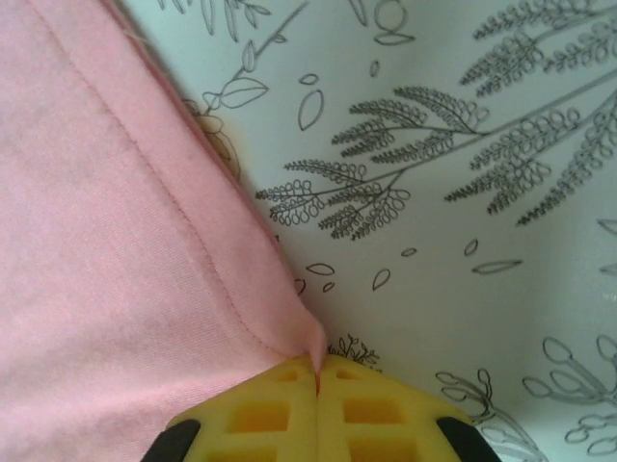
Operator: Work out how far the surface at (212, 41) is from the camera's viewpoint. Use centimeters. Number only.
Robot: 8.5
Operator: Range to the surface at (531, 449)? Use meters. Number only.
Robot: 0.082
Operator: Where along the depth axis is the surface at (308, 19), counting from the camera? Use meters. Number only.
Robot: 0.077
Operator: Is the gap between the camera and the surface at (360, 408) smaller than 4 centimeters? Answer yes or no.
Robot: no
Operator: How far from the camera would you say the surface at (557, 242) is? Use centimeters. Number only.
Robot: 7.1
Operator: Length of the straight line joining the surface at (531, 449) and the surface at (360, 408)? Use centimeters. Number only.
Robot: 4.3
